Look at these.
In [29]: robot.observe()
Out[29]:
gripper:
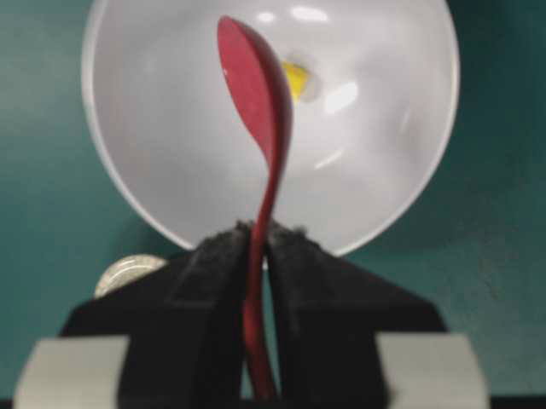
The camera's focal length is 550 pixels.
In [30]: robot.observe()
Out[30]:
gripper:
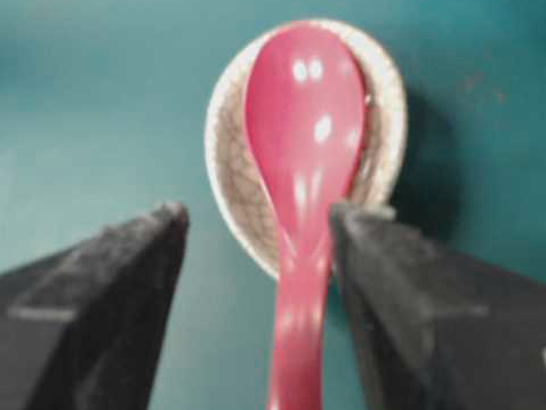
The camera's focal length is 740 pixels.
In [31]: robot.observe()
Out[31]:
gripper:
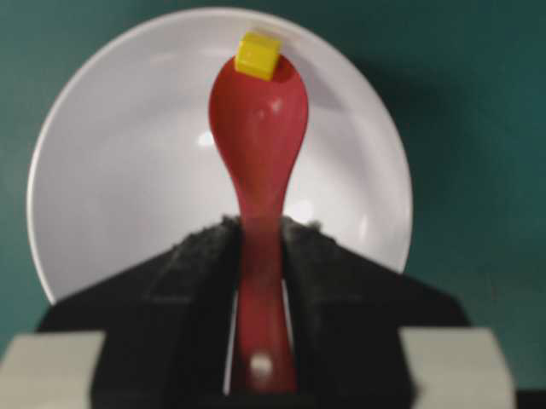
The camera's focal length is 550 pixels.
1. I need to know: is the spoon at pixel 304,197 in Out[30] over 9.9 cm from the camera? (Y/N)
Y
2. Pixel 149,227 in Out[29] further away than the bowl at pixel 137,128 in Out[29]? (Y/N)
Y
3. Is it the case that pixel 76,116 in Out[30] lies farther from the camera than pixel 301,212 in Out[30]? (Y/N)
Y
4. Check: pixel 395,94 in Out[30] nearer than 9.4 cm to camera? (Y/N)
N
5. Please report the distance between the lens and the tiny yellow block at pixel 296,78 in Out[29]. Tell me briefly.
About 26.9 cm from the camera.
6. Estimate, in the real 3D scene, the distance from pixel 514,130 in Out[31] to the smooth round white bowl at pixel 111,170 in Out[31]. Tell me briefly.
About 18.9 cm.
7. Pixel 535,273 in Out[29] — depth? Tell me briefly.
The depth is 28.6 cm.
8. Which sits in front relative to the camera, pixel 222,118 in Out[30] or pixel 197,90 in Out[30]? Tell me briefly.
Pixel 222,118 in Out[30] is closer.
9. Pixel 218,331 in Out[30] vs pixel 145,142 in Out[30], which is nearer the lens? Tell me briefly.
pixel 218,331 in Out[30]
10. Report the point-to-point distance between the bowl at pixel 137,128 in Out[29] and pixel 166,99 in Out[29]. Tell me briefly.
About 2.3 cm, straight-line.
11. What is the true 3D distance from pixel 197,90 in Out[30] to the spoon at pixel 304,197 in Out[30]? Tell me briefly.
Best guess: 7.9 cm.
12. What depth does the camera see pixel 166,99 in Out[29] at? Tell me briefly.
Around 27.2 cm.
